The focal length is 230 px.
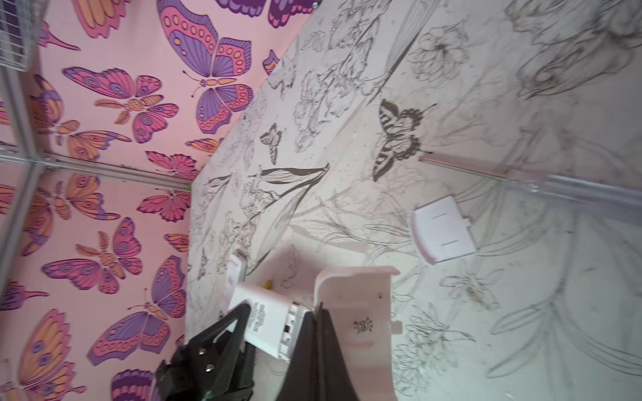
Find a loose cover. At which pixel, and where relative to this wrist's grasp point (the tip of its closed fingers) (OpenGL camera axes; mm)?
(442, 231), offset (113, 21, -104)

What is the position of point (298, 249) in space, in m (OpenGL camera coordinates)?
(-0.025, -0.077, -0.341)

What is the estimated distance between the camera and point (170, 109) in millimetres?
584

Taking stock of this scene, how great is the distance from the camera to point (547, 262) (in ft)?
0.497

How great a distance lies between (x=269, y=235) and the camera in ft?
1.330

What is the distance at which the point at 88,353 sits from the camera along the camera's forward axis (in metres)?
0.571

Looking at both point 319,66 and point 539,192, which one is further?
point 319,66

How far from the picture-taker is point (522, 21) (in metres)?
0.180

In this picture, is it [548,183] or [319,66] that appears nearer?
[548,183]

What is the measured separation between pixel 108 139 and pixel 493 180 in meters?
0.872

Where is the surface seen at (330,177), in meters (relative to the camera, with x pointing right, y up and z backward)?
(0.021, 0.022, -0.312)

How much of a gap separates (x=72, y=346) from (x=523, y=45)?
0.972m

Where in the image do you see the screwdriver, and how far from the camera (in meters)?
(514, 177), 0.170 meters

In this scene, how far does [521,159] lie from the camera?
6.65 inches

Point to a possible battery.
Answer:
(267, 284)

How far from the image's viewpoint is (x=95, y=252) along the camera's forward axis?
650 mm

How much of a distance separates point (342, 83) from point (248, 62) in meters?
0.291

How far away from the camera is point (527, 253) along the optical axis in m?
0.159

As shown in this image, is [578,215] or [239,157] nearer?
[578,215]

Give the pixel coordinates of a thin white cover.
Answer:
[357, 305]

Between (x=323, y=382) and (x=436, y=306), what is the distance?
175 millimetres
